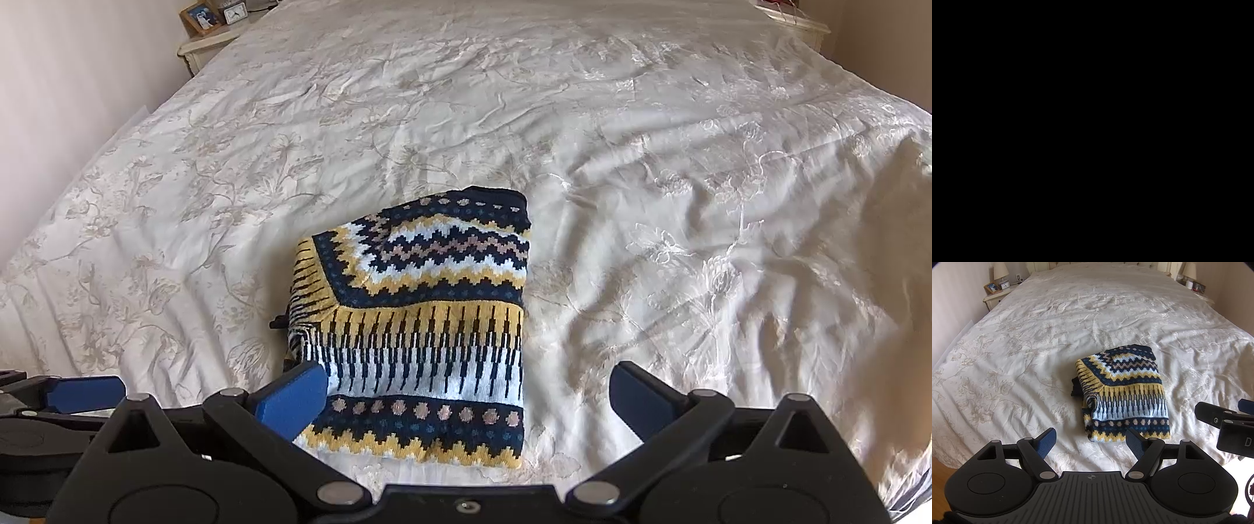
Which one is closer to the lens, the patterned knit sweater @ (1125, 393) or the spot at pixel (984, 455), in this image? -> spot at pixel (984, 455)
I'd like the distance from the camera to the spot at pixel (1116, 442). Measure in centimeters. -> 30.6
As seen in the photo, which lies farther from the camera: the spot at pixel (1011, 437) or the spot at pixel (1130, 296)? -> spot at pixel (1130, 296)
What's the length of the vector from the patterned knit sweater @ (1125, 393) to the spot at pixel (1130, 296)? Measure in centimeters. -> 74.5
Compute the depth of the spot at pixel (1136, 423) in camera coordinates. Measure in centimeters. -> 29.8
